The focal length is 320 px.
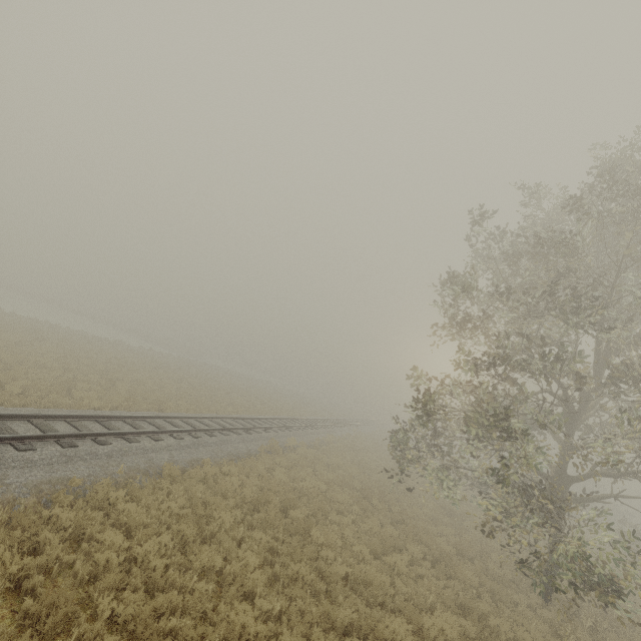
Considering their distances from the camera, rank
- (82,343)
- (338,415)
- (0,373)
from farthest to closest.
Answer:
(338,415), (82,343), (0,373)

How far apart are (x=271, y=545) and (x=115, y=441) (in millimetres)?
6182

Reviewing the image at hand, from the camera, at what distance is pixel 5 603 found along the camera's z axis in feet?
16.8

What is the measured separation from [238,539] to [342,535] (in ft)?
12.2

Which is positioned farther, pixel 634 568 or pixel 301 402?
pixel 301 402

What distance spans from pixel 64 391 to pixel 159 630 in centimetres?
1270

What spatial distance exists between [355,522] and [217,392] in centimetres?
1967

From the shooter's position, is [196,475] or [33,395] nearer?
[196,475]

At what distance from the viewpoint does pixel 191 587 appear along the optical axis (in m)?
6.64

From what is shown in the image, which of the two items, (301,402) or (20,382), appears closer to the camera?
(20,382)

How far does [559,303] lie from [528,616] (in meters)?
9.86

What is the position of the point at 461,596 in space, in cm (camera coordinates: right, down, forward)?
(425, 833, 968)

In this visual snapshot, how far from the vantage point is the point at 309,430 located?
26.0 meters

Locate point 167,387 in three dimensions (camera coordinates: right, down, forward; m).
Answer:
(-11.10, 4.84, 23.30)

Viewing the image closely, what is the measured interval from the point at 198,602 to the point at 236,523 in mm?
3632

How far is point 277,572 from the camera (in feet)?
26.2

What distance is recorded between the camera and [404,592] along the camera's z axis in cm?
884

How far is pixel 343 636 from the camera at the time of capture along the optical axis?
6.73 m

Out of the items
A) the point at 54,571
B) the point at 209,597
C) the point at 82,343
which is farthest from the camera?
the point at 82,343

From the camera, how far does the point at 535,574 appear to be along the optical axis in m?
9.09

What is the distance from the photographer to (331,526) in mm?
11188

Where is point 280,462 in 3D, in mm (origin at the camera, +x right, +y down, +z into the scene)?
(-1948, 6978, 15781)

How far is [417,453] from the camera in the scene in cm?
1403
